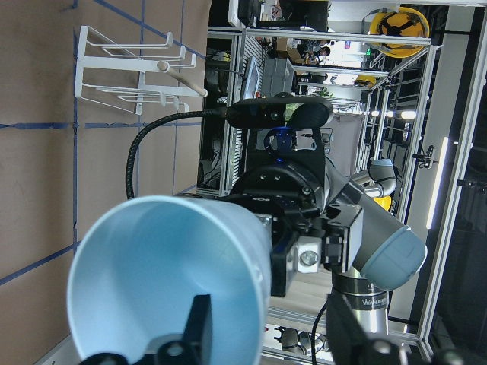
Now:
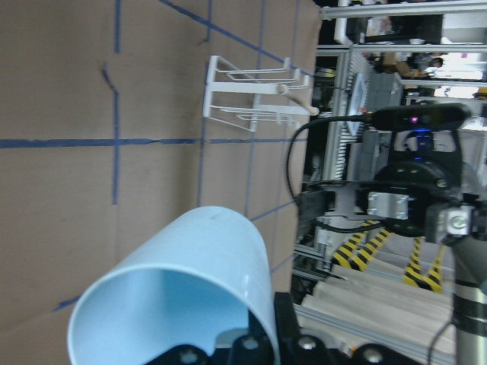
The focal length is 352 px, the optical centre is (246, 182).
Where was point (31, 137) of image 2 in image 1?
out of view
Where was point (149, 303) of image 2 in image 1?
out of view
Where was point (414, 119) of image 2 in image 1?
moved
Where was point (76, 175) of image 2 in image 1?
out of view
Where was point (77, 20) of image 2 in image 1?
out of view
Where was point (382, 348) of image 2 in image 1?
on the gripper
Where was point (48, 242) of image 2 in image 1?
out of view
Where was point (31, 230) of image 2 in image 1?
out of view
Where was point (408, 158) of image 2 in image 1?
moved
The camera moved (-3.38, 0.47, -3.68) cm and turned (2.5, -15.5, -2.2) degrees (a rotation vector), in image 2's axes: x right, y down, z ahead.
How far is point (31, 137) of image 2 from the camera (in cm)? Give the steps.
In image 1: out of view, so can't triangulate
Depth by eye ≈ 43.8 cm
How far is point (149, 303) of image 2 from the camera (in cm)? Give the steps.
In image 1: out of view, so can't triangulate
Depth by eye ≈ 17.0 cm
